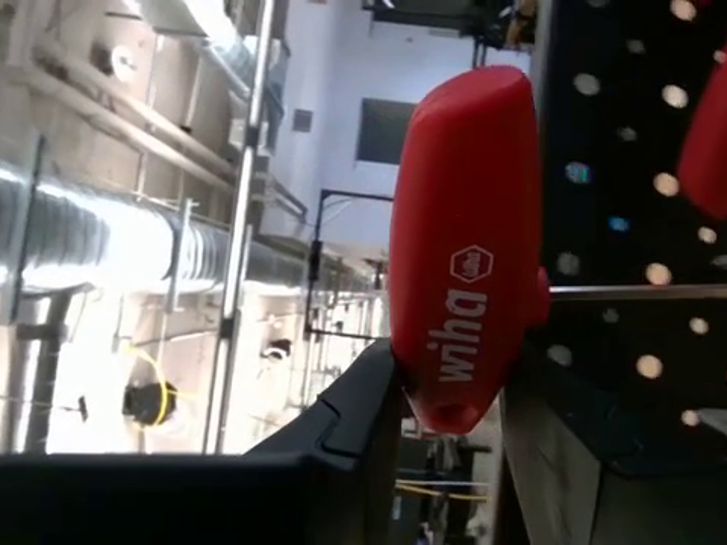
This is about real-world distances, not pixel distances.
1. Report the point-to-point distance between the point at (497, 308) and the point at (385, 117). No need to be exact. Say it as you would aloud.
four hundred seventy-four centimetres
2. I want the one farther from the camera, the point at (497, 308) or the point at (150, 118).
the point at (150, 118)
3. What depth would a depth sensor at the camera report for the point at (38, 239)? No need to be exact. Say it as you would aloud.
two hundred thirty-three centimetres
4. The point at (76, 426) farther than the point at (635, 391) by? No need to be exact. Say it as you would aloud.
two hundred eighty-one centimetres
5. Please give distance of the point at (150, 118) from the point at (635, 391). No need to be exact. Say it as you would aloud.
three hundred ninety-five centimetres
